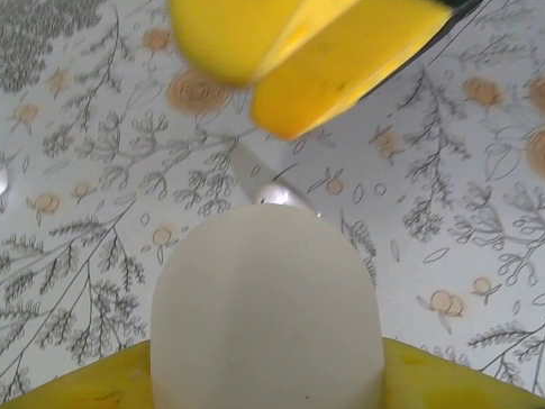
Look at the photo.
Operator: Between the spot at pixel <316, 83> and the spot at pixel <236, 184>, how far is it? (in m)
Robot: 0.11m
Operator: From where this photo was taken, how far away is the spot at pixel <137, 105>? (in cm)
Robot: 26cm
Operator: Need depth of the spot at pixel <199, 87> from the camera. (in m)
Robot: 0.26m
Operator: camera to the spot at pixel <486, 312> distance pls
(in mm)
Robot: 189mm
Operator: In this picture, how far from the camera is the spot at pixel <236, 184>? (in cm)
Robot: 23cm
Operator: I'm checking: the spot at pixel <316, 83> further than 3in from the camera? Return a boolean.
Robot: true
